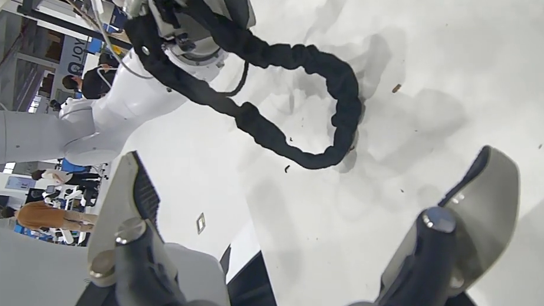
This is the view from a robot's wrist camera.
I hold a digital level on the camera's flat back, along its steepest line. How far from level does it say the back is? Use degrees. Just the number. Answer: 54
